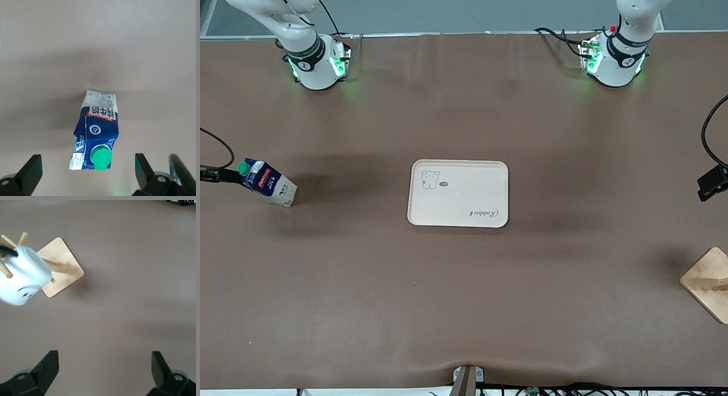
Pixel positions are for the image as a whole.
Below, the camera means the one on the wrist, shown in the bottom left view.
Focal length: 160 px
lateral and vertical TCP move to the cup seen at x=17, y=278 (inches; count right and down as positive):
[-6.3, -3.5]
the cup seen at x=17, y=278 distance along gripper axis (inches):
4.7
